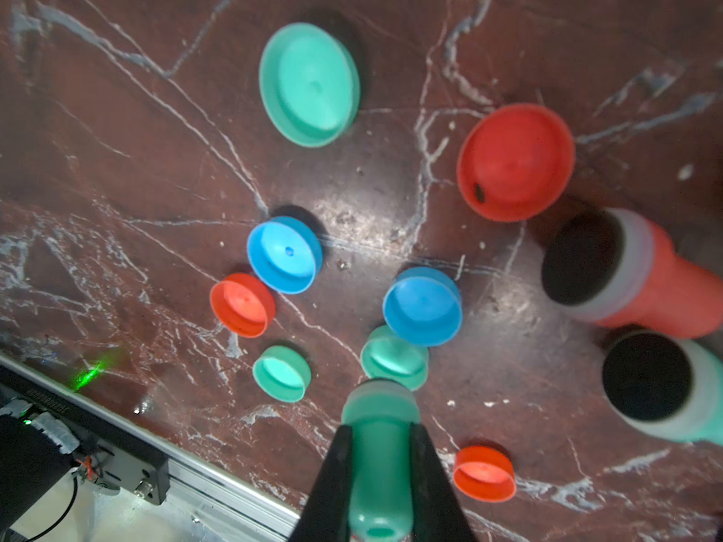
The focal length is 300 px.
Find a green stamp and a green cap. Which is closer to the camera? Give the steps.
Green stamp: pixel (685, 394), depth ≈ 7.4 cm
Green cap: pixel (393, 360), depth ≈ 12.2 cm
Depths: 7.4 < 12.2
Closer: green stamp
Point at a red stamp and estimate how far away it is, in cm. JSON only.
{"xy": [633, 276], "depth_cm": 6.3}
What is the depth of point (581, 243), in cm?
7.4
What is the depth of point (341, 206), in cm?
10.2
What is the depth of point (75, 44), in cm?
10.1
